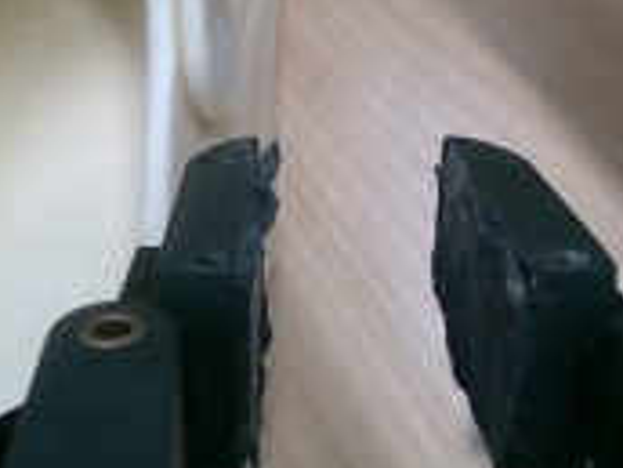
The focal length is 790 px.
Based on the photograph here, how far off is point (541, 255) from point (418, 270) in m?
0.104

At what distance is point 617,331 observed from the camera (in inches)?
2.89

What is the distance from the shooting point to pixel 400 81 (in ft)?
0.666

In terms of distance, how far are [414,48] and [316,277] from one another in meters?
0.069

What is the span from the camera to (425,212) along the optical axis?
0.608 ft

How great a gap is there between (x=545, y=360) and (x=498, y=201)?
0.71 inches

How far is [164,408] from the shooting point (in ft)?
0.201

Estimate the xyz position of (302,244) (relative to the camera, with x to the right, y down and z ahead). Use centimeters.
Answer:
(-0.2, 0.2, 18.6)

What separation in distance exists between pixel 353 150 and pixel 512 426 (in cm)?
12.2

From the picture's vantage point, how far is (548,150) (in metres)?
0.189

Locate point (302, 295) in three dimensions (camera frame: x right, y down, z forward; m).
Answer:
(-0.002, 0.014, 0.181)

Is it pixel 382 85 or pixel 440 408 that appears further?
pixel 382 85

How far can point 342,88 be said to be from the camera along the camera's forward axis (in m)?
0.204

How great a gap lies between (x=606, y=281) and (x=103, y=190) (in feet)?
0.441

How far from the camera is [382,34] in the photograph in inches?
8.29

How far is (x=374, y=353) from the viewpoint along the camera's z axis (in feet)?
0.567

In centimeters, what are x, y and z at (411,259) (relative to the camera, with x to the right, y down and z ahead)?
(2.2, 0.5, 18.1)

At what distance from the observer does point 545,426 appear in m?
0.081

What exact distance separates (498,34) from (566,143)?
0.121 ft
